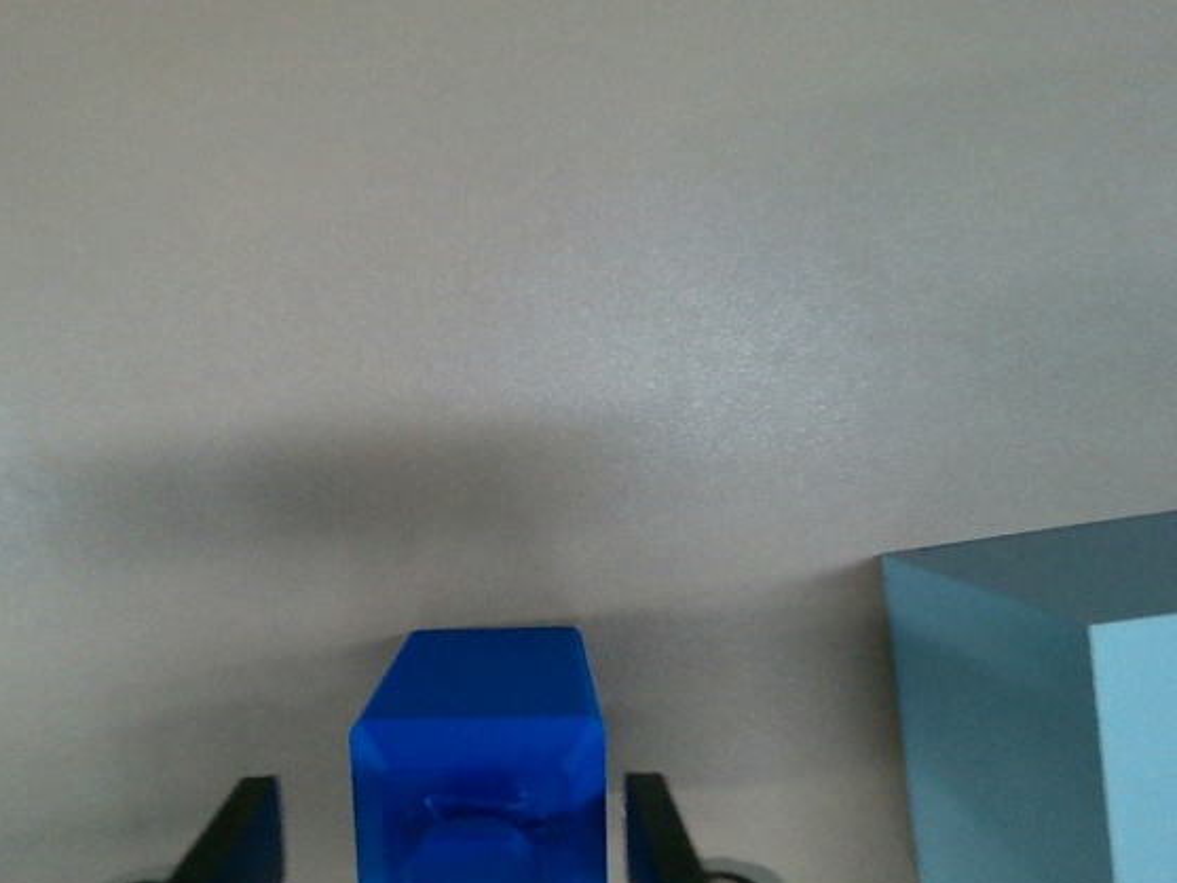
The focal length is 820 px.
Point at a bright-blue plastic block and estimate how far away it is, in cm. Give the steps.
Pixel: (480, 734)
Edges: (356, 798), (606, 791)
Span in pixels = √((606 − 356)² + (798 − 791)²) = 250 px
True span ≈ 4.4 cm
Depth = focal length × true span / span in pixels = 820 × 4.4 / 250 = 14.4 cm
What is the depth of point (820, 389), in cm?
20.5
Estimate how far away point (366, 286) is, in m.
0.207
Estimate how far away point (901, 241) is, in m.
0.202
